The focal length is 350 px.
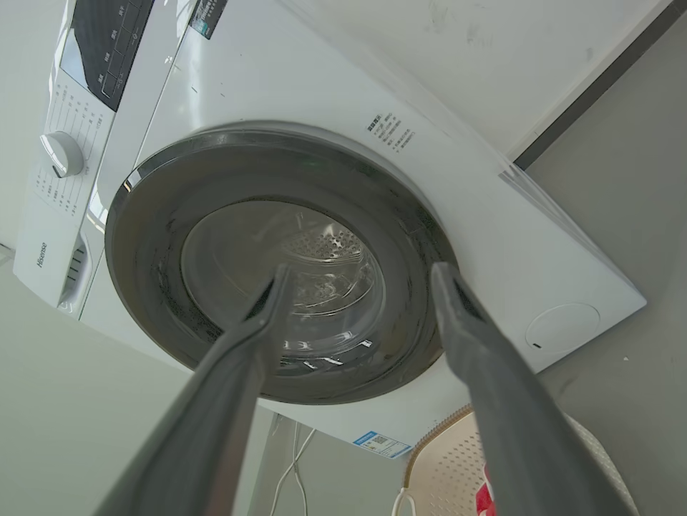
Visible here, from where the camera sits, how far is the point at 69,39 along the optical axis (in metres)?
0.376

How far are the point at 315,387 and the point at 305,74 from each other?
48.7 centimetres

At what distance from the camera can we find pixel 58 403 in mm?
1165

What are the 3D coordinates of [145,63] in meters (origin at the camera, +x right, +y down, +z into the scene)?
(-0.212, -0.208, 0.378)

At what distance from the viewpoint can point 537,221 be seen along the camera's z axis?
437 mm

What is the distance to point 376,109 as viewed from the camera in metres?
0.377

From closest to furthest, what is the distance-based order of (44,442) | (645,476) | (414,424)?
(645,476)
(414,424)
(44,442)

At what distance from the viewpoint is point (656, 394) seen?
1.522 feet

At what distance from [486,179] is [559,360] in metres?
0.404

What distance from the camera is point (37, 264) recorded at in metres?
0.567

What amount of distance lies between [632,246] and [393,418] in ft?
1.802

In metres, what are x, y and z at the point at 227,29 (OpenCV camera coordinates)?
(-0.115, -0.227, 0.349)

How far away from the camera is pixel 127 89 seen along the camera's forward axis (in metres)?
0.396

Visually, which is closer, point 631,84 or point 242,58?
point 242,58

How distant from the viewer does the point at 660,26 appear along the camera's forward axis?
2.471 ft

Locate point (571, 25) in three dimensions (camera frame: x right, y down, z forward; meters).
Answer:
(0.528, -0.540, 0.778)

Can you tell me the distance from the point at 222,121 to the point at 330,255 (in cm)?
24.7

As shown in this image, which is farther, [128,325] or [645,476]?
[128,325]

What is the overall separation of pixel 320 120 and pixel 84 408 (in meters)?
1.325

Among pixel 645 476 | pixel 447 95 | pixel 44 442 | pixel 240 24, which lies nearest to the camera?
pixel 240 24

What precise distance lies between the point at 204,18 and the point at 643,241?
734 millimetres

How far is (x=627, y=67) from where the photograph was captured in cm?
81.2

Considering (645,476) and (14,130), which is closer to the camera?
(645,476)
